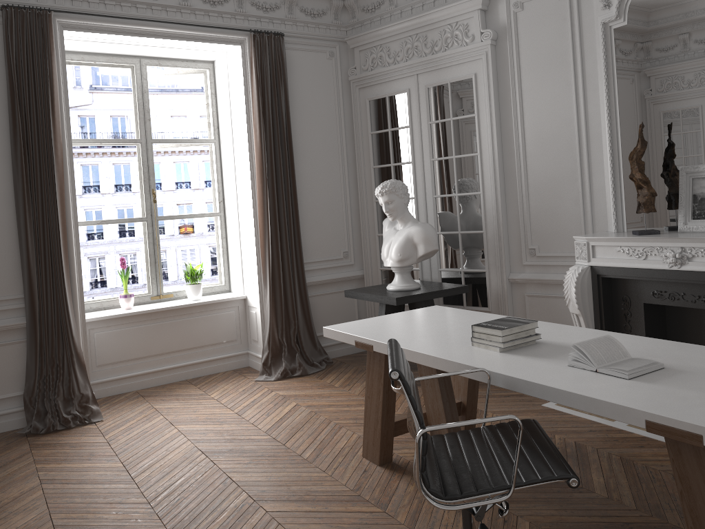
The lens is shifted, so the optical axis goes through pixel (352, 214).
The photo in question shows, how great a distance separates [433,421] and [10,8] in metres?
4.13

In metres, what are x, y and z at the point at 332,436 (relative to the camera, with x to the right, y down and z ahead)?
(-0.13, 1.42, 3.92)

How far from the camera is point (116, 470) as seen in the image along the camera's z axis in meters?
3.62

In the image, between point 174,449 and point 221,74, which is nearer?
point 174,449

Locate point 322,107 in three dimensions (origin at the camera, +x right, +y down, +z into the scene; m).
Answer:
(-0.30, -1.06, 6.01)

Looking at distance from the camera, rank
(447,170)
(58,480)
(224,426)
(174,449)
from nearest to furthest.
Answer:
(58,480)
(174,449)
(224,426)
(447,170)

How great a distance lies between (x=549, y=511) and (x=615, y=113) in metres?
2.81

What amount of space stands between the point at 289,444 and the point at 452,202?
8.39 feet

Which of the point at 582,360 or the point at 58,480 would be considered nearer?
the point at 582,360

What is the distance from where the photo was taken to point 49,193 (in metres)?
4.60

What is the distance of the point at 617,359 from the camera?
2456 millimetres

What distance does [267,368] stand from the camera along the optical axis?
5.43m

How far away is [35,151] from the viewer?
4.56 meters

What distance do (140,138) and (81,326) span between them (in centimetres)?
186

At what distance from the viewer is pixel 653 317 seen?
410 centimetres

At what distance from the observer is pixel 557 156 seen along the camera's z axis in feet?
15.7

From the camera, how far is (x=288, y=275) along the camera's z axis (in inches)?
219

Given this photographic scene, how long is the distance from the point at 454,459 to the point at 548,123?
328 centimetres

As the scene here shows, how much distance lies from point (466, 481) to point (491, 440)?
0.32 meters

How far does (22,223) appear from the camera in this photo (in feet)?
14.7

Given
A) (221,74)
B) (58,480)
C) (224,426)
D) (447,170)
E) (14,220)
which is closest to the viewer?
(58,480)

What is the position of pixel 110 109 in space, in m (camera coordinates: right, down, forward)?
(-3.31, -1.45, 8.31)

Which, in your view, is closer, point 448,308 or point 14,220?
point 448,308
